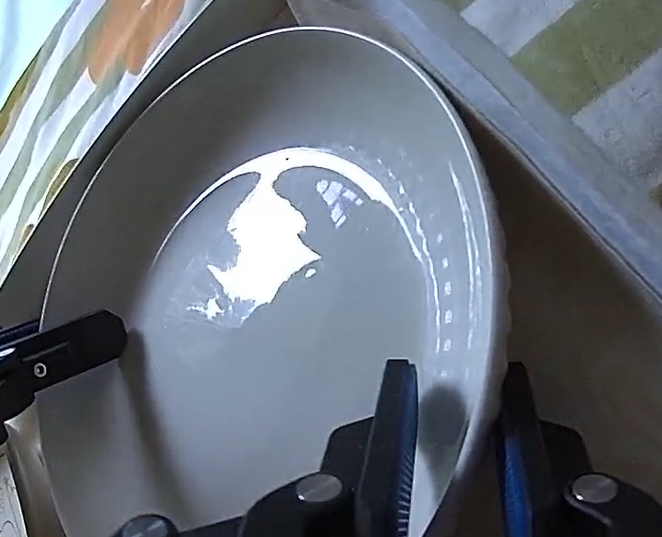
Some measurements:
What's the distance from my viewpoint to the spot at pixel x=374, y=111?
A. 98 millimeters
B. 60 millimeters
C. 260 millimeters
D. 160 millimeters
=> D.
What's the distance from my viewpoint to the spot at pixel x=471, y=53?
A. 470 millimeters
B. 116 millimeters
C. 234 millimeters
=> B.
What's the distance from my viewpoint to the spot at pixel x=170, y=352?
A. 382 millimeters
B. 203 millimeters
=> B.
What's the distance from my viewpoint to the spot at pixel x=226, y=98?
A. 397 millimeters
B. 199 millimeters
C. 100 millimeters
D. 50 millimeters
=> B.
What's the distance from my viewpoint to the spot at pixel x=80, y=131?
A. 163 millimeters
B. 343 millimeters
C. 78 millimeters
D. 722 millimeters
=> D.
What's the distance from my viewpoint to the spot at pixel x=351, y=341?
A. 573 millimeters
B. 301 millimeters
C. 158 millimeters
D. 83 millimeters
=> C.
